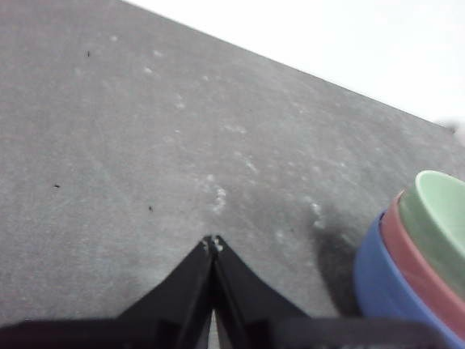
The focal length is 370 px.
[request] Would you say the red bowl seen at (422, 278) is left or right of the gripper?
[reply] Right, as far as I can tell.
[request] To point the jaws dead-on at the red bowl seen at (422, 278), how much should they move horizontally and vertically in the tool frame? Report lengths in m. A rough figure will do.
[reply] Shift 0.13 meters right and 0.07 meters down.
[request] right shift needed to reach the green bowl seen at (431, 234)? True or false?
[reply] true
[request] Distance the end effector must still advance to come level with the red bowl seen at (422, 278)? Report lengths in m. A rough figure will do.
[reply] Something like 0.08 meters.
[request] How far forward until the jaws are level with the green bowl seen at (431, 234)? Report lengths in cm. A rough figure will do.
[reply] Around 9 centimeters to go.
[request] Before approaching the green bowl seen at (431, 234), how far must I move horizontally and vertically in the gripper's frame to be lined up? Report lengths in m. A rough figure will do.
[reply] Go 0.14 meters right and 0.05 meters down.
